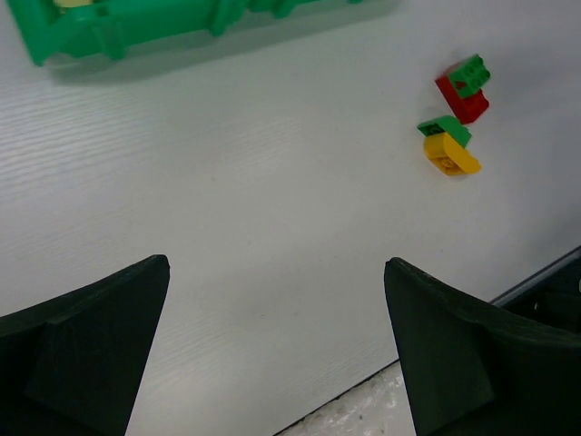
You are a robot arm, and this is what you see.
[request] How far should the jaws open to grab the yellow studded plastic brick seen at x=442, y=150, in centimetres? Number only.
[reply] 3.6
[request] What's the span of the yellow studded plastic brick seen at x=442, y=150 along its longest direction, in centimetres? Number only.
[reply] 6.0
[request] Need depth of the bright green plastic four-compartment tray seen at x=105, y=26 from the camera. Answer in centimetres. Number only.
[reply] 23.0
